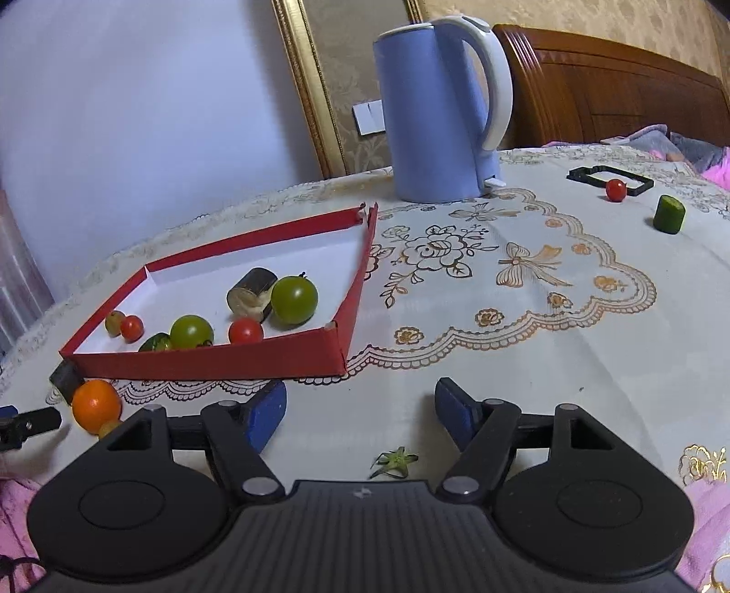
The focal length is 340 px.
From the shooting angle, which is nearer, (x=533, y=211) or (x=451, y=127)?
(x=533, y=211)

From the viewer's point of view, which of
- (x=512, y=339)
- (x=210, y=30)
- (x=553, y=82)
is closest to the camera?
(x=512, y=339)

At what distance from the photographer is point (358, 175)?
24.19 inches

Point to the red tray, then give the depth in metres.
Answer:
(228, 361), 0.194 metres

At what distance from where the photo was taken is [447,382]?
124 millimetres

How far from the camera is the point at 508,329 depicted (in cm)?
18.7

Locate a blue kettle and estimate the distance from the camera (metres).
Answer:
(438, 110), 0.336 metres

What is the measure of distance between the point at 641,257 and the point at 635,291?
0.054m

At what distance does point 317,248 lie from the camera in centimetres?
34.3

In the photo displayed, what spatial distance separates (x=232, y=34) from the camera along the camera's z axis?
27.87 inches

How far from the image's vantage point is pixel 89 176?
818 mm

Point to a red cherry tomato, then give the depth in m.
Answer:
[616, 189], 0.290 m

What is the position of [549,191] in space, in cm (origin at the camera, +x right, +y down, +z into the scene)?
(23.0, -13.6, 35.6)

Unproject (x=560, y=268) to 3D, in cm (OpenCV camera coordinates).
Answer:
(14.9, -2.6, 22.4)

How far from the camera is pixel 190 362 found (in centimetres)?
20.0

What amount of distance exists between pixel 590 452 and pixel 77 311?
0.673 meters

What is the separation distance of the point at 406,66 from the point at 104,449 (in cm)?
41.6

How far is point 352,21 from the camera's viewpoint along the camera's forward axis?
2.229 ft

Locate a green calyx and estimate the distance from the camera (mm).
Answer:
(395, 461), 137 mm

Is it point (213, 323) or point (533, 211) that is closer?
point (213, 323)

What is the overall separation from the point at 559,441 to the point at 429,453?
0.078 meters
